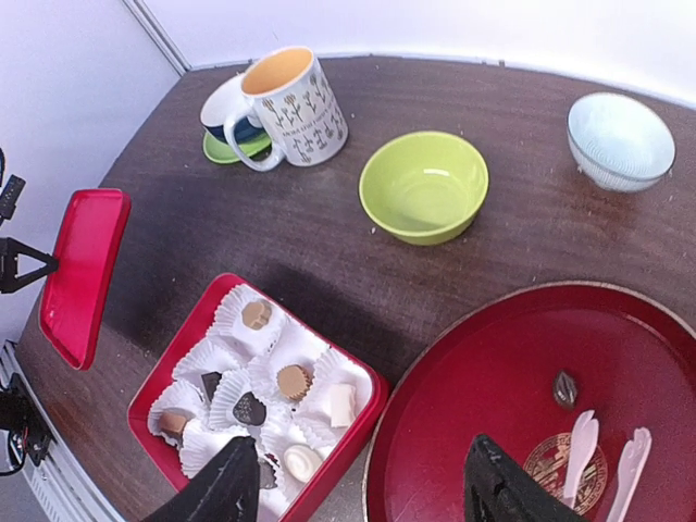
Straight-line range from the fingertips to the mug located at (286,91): 0.324 m.
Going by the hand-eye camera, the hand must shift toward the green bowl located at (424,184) up.
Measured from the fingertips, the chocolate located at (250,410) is 0.236 m away.
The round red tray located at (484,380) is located 0.205 m from the end effector's fingertips.
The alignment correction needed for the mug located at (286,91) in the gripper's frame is 0.067 m to the left and 0.103 m up.
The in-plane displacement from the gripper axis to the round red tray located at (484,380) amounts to 0.100 m to the right and 0.107 m down.
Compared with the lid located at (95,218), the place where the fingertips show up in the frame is lower.
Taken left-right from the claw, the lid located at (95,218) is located 0.294 m to the left.
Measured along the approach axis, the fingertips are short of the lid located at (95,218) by 0.270 m.
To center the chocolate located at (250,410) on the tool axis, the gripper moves 0.092 m to the left and 0.153 m down.
